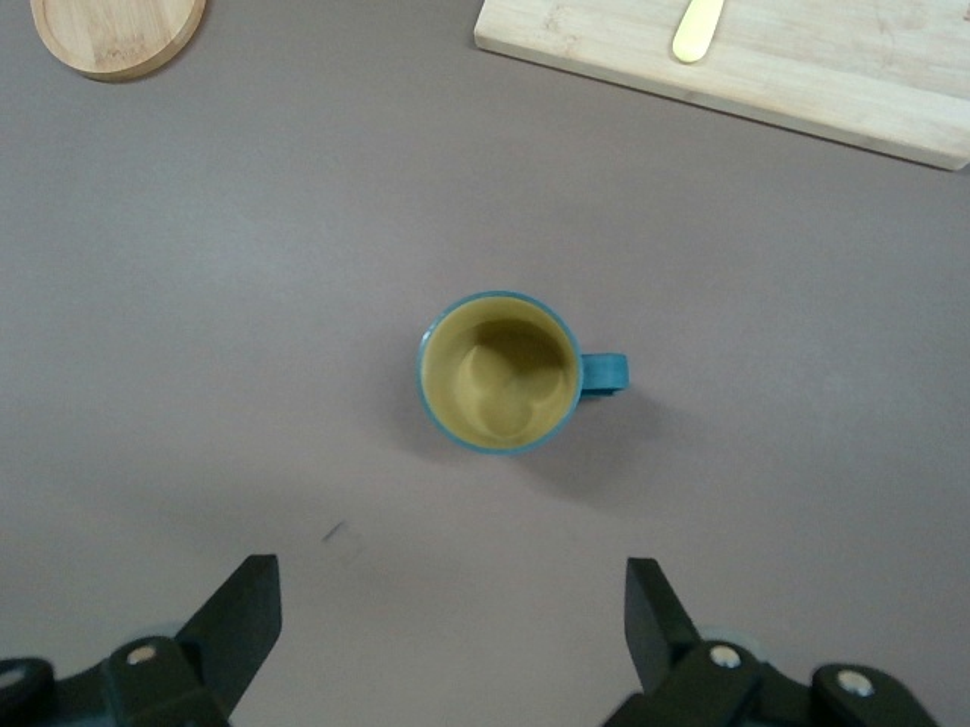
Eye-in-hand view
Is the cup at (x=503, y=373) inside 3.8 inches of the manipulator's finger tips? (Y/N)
N
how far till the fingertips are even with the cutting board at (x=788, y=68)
23.3 centimeters
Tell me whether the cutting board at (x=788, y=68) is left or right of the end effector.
right
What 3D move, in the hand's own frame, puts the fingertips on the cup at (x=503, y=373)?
1.8 centimeters to the right, 4.6 centimeters up, 17.0 centimeters forward
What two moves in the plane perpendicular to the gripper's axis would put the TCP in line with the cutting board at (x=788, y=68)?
20.3 centimeters to the right, 23.7 centimeters up
